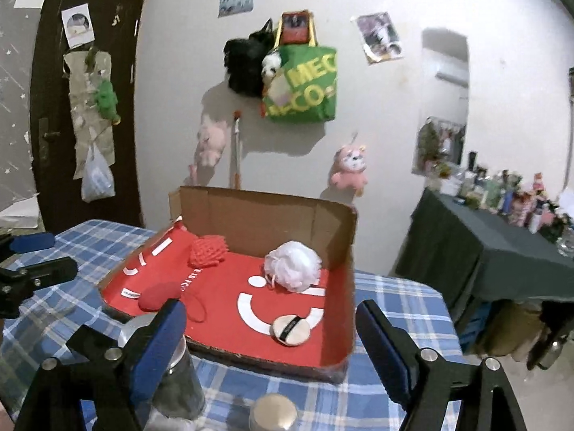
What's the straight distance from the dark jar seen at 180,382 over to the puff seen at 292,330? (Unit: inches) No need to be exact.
7 in

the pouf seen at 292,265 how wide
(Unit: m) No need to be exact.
0.10 m

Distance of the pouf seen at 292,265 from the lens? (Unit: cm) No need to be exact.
41 cm

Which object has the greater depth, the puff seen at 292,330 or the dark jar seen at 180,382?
The puff

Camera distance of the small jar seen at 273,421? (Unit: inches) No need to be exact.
6 in

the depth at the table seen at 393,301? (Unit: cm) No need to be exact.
40 cm

